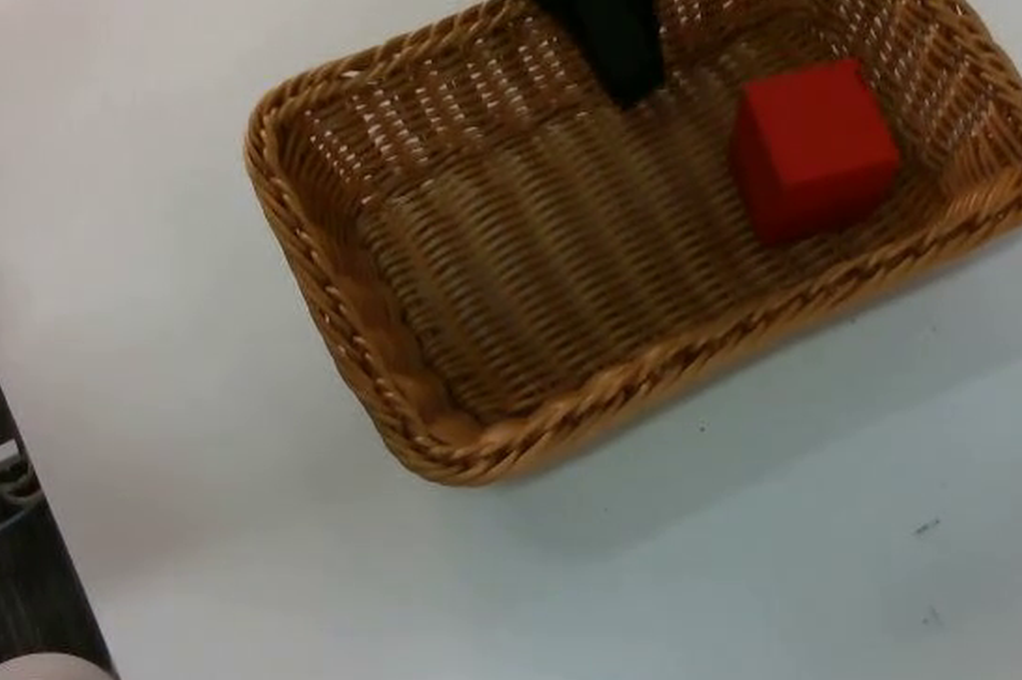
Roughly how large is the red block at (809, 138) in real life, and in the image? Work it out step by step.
Real size ~ 6.6 cm
Opposite edges: (793, 71), (832, 229)
Apparent size = sqrt((832 - 793)**2 + (229 - 71)**2) = 163 px
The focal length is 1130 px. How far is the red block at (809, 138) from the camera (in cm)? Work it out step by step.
Distance from the camera = focal length * real size / apparent size = 1130 * 6.6 / 163 = 45.8 cm
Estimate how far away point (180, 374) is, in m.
0.50
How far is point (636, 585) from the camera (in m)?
0.46
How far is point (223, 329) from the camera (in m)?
0.50
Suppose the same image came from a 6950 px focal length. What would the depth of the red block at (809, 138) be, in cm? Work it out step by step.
Distance from the camera = focal length * real size / apparent size = 6950 * 6.6 / 163 = 281.4 cm
